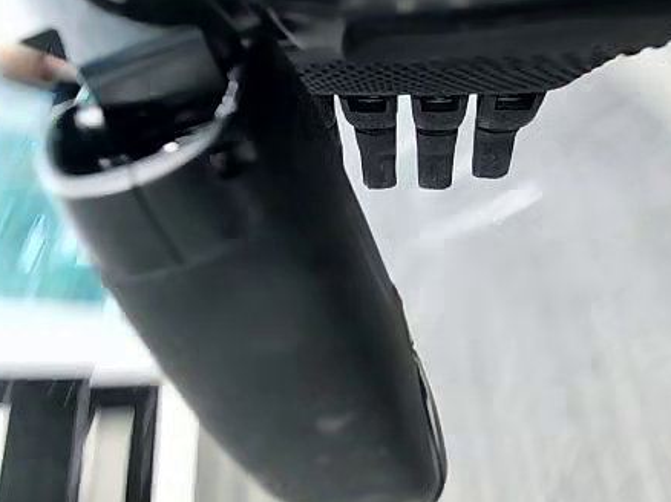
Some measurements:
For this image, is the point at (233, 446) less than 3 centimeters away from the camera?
No.
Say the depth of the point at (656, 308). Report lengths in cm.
56.9
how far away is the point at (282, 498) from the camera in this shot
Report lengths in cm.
7.4
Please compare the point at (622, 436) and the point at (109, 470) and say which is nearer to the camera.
point at (622, 436)
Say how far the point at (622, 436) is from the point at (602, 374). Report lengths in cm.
8.1
